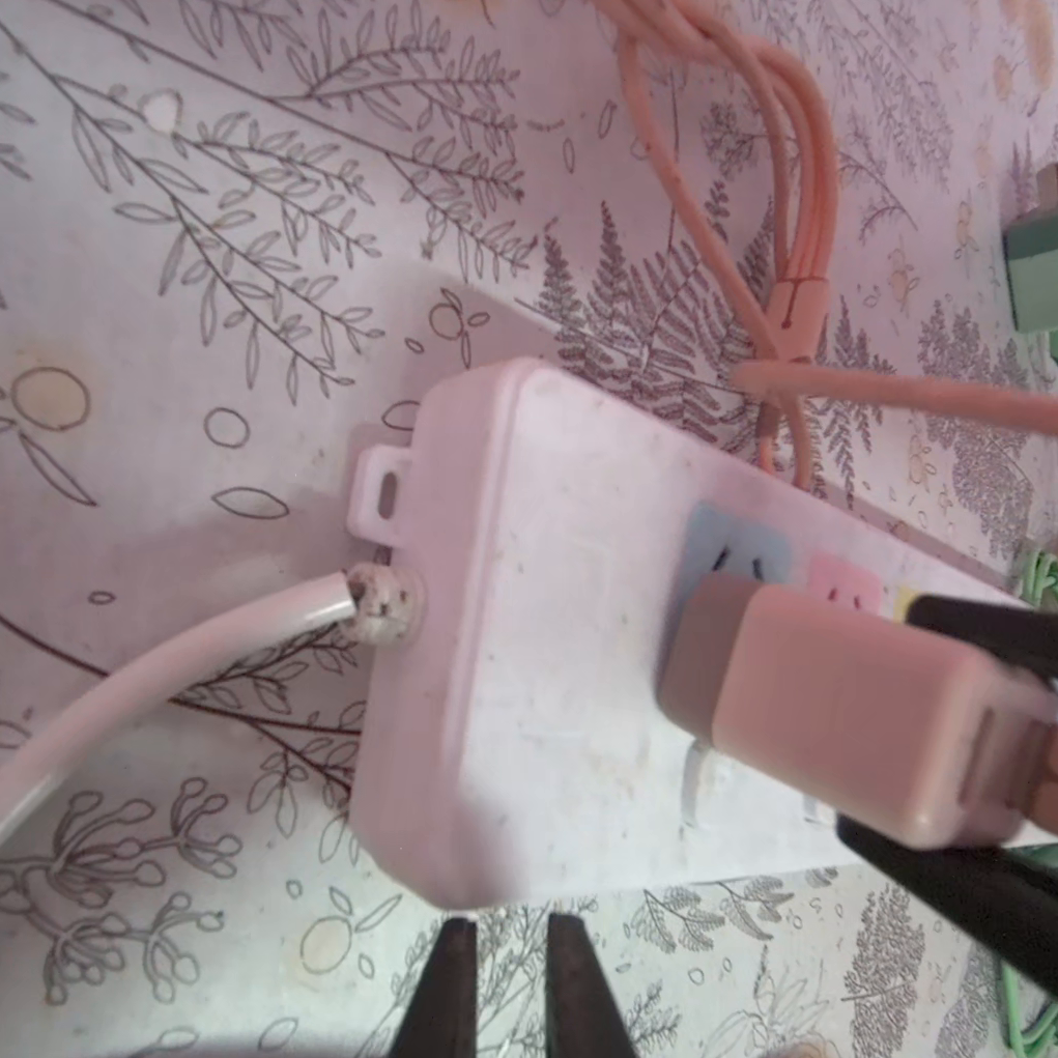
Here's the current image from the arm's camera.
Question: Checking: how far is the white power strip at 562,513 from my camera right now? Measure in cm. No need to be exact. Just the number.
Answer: 11

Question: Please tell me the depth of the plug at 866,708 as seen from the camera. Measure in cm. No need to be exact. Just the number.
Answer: 9

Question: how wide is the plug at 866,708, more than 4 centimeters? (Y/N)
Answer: N.

